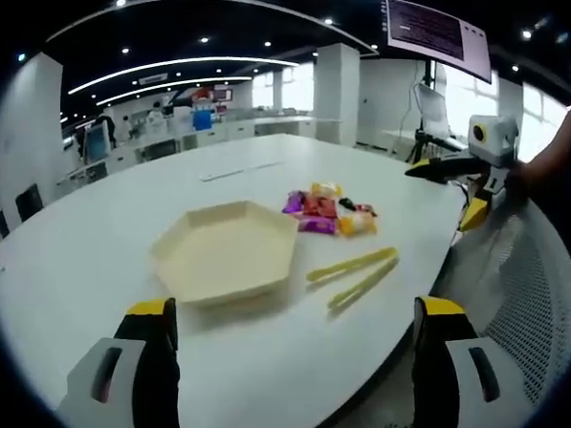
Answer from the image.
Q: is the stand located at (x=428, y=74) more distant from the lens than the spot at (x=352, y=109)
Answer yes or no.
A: No.
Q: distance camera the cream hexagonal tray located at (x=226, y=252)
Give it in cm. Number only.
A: 27.7
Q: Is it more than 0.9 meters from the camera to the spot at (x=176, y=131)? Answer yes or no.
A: Yes.
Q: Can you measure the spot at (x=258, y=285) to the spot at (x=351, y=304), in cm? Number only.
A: 10.5
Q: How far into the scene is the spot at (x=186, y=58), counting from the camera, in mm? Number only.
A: 3387
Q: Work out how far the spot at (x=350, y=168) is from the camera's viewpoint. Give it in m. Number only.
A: 0.632
